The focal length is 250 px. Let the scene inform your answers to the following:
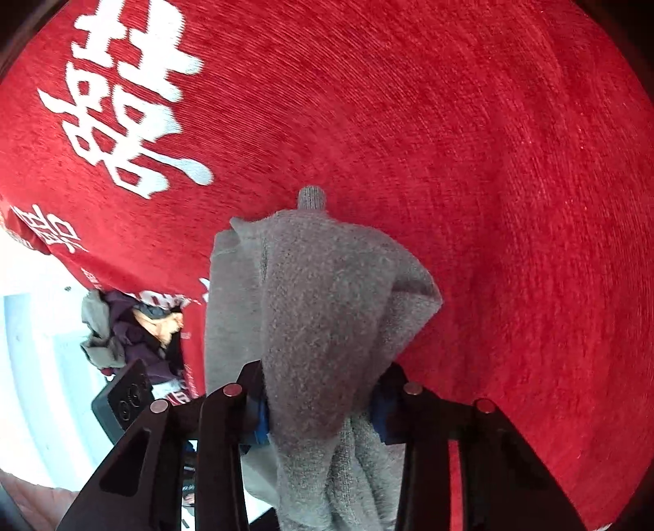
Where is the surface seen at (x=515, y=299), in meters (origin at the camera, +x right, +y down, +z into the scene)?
(0.086, 0.008, 0.089)

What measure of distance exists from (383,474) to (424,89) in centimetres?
20.3

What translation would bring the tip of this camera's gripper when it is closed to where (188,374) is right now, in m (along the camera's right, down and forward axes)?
(-0.582, 0.363, 0.796)

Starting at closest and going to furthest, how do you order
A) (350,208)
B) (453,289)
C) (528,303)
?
(528,303) < (453,289) < (350,208)

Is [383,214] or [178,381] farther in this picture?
[178,381]

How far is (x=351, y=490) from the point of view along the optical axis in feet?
0.32

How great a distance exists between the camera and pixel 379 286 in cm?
9.9

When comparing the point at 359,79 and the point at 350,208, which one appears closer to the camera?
the point at 359,79

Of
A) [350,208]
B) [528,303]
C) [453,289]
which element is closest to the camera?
[528,303]

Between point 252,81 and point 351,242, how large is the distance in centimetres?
10.7

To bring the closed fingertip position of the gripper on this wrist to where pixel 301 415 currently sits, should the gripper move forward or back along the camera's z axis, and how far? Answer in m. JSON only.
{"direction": "back", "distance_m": 0.037}

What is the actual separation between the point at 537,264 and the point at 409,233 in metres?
0.07

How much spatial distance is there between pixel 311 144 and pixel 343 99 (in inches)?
1.61

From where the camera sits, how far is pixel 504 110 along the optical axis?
0.261ft

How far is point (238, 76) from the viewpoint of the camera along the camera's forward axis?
9.8 centimetres

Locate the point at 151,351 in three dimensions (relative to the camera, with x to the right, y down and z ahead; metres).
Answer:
(-0.781, 0.318, 0.926)

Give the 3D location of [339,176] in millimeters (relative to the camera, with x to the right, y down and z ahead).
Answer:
(11, -71, 160)

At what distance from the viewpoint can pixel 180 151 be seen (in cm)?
14.8

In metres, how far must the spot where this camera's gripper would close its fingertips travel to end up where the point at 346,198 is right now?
0.10

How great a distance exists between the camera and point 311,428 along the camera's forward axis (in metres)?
0.09

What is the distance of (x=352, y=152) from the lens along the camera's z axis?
144mm

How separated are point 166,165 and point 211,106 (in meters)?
0.07

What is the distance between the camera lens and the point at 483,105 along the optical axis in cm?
8.6

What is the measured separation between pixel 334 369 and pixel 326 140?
133mm

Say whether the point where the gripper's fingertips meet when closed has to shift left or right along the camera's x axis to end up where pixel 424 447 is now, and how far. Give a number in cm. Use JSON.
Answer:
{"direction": "right", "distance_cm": 2.8}

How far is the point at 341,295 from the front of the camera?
9.9cm

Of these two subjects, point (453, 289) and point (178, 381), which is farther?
point (178, 381)
